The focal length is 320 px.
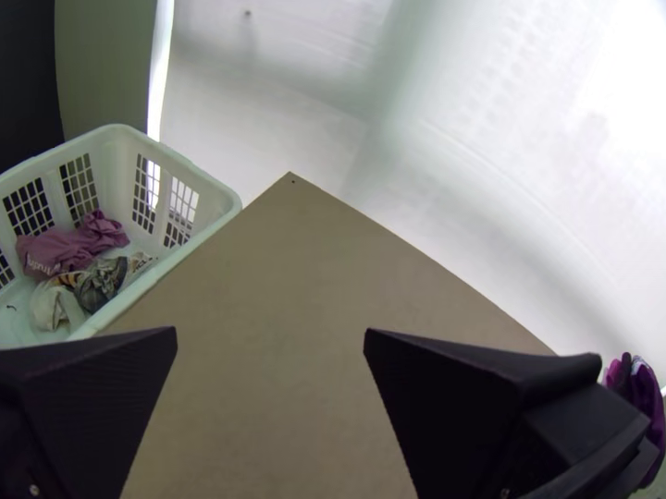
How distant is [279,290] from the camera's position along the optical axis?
0.432 meters

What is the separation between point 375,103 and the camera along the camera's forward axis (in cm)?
53.7

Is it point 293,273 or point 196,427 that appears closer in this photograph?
point 196,427

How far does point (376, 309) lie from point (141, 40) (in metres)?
0.797

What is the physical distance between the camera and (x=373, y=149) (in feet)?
1.952

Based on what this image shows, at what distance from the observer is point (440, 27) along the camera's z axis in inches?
16.12

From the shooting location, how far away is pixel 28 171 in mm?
386

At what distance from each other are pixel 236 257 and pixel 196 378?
187 millimetres

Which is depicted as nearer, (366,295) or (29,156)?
(366,295)

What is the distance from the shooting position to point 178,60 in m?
0.587

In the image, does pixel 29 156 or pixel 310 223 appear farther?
pixel 29 156

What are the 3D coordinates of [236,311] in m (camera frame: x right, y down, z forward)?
(-0.120, 0.079, 0.383)

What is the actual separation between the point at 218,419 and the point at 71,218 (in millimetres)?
604

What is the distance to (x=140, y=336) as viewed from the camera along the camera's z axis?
7.2 cm

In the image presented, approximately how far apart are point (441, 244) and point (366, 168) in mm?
225

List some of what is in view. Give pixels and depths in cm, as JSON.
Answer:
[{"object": "white basket", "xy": [218, 189], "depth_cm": 53.4}]

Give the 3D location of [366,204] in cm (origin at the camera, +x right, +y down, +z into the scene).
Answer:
(7.3, -9.5, 67.5)

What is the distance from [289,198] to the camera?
1.875 ft
